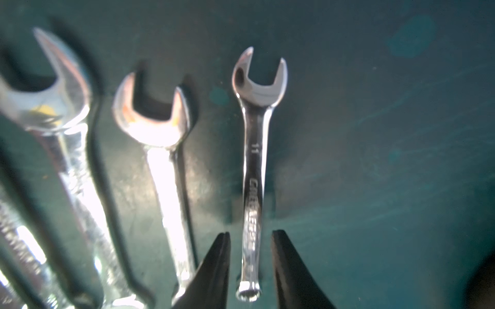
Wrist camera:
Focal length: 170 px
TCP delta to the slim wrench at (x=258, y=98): Right 0.0 cm / up 7.3 cm / forward 1.5 cm
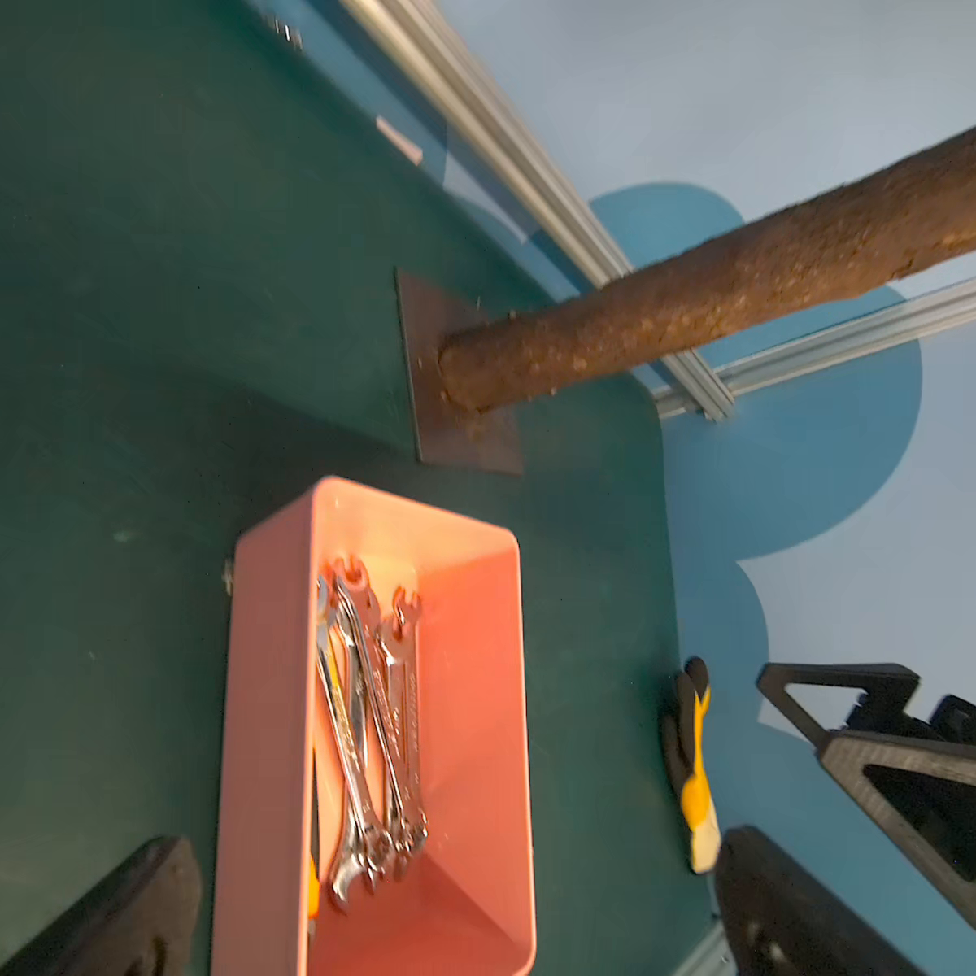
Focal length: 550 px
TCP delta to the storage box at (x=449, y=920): Left 0.7 cm / down 26.0 cm / forward 12.1 cm
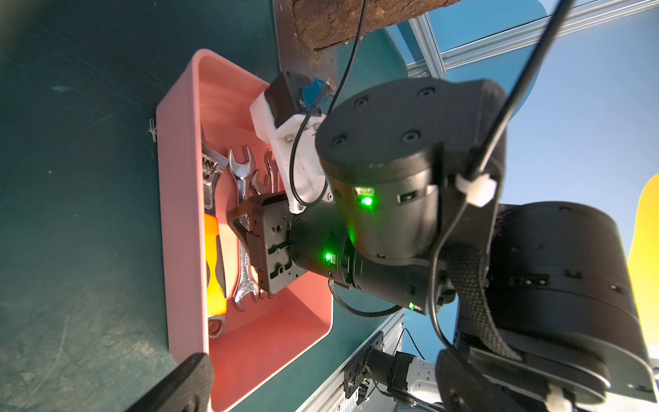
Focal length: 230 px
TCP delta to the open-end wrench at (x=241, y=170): Left 9.2 cm / up 1.4 cm / forward 17.9 cm
